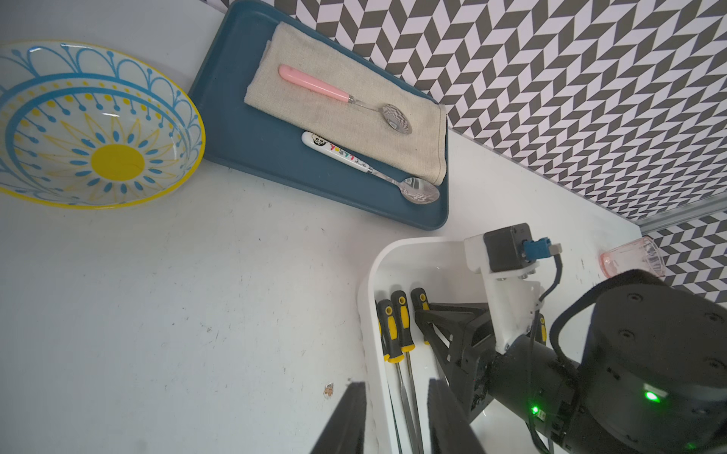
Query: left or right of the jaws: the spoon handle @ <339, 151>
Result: left
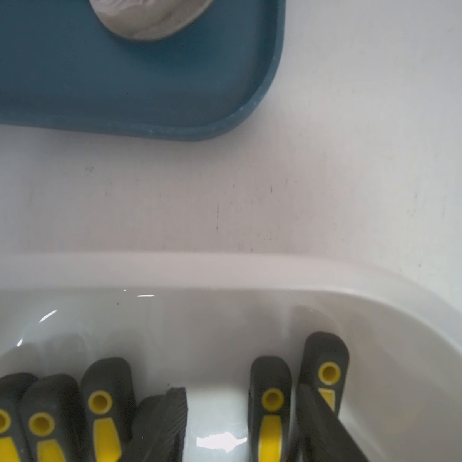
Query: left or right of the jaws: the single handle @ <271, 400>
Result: right
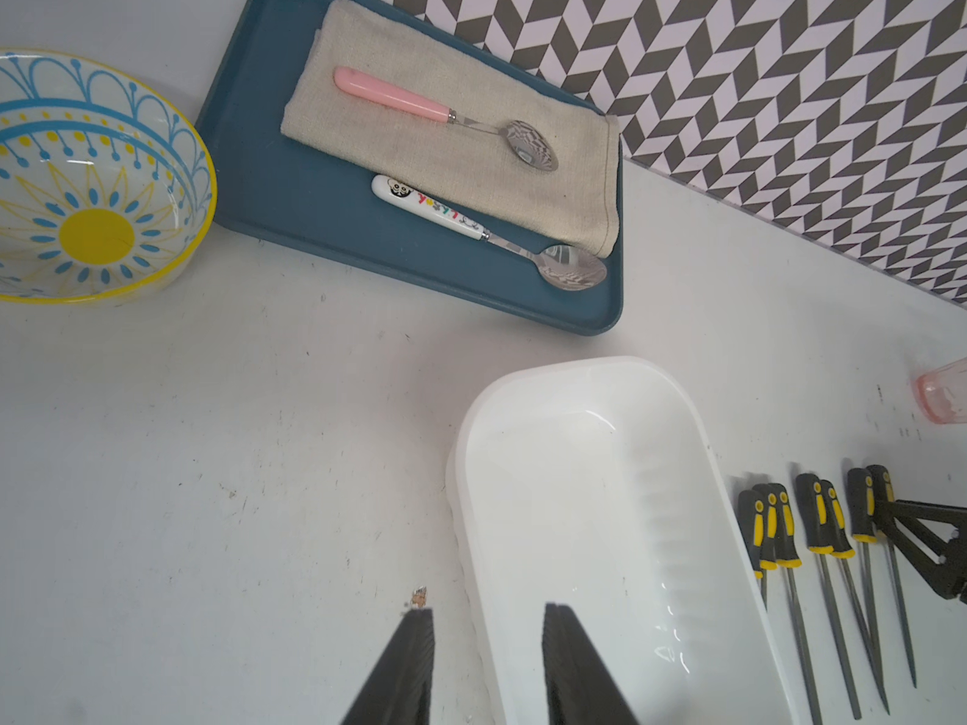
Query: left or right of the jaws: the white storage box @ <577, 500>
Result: right
